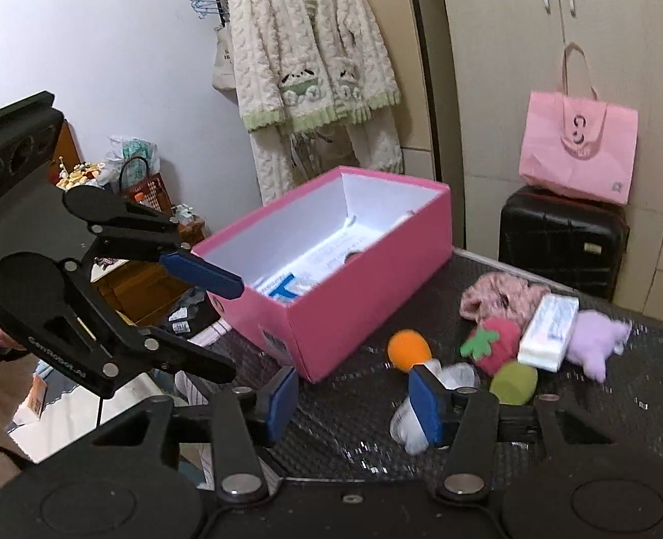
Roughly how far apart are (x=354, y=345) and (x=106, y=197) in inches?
11.79

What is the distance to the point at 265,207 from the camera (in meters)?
0.524

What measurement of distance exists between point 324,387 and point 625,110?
95.5 cm

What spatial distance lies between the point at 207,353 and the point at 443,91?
1.228m

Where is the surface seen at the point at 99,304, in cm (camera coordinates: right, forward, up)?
(-11.4, 15.9, -1.5)

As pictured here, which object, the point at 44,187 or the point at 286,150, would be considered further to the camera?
the point at 286,150

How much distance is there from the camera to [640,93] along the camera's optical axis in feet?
2.171

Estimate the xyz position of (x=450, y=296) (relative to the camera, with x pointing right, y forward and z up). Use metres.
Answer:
(0.150, 0.461, -0.033)

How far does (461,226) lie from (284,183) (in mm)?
674

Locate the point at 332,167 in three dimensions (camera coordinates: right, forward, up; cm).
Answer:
(0.3, 165.2, 45.7)

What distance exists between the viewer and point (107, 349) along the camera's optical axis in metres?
0.153

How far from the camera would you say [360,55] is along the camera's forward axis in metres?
1.136

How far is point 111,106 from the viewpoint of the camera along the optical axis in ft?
4.039

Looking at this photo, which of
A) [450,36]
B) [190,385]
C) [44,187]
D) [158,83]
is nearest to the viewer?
[44,187]

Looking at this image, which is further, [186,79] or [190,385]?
[186,79]

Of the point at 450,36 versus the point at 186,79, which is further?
the point at 186,79

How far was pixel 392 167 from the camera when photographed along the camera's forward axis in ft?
4.716

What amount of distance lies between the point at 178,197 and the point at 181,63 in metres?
0.602

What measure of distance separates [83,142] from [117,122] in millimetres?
167

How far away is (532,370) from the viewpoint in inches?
11.81

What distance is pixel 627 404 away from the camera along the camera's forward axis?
10.35 inches

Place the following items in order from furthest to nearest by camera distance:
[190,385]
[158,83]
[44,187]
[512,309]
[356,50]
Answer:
1. [158,83]
2. [356,50]
3. [190,385]
4. [512,309]
5. [44,187]

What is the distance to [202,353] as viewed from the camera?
18.1 cm
